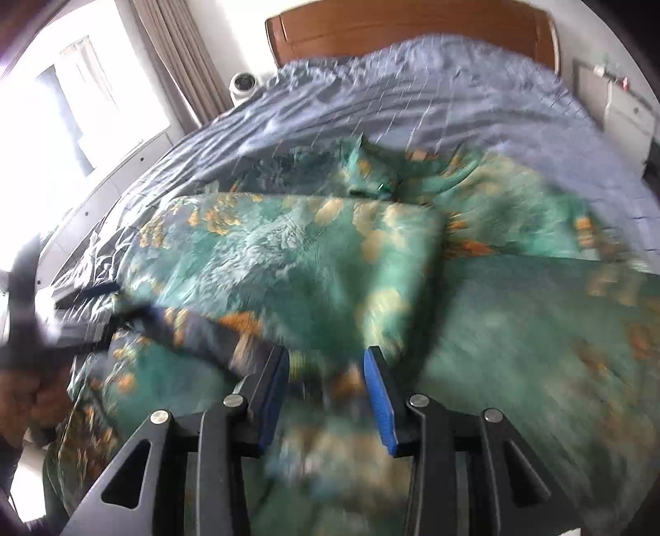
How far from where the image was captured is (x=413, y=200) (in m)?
0.218

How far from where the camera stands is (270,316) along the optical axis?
0.510 ft

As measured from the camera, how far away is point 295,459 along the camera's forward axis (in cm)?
11.1

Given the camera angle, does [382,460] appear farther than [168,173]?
No

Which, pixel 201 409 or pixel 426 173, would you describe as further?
pixel 426 173

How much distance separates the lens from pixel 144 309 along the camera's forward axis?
20.5 cm

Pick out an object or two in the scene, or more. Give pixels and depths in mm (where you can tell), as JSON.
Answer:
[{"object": "green satin garment", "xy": [297, 264], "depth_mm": 169}, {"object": "wooden headboard", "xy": [412, 29]}]

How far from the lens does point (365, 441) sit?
11.0 centimetres

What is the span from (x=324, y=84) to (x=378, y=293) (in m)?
1.086

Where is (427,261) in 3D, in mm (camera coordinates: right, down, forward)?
(63, -15, 146)

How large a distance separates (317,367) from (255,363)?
3.7 centimetres

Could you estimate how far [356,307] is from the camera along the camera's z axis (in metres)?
0.148

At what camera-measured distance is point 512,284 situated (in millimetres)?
141

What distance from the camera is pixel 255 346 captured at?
0.484ft

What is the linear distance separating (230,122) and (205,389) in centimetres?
92.0

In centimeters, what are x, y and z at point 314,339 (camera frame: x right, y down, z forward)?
(-0.6, 3.2, 14.7)

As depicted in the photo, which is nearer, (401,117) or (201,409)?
(201,409)

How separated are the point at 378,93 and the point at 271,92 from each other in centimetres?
65.8
